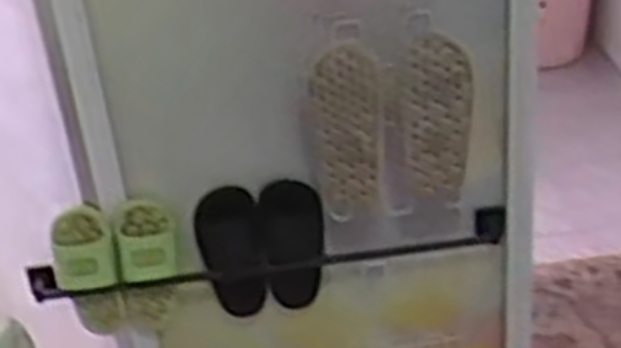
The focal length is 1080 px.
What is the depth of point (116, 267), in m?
1.77
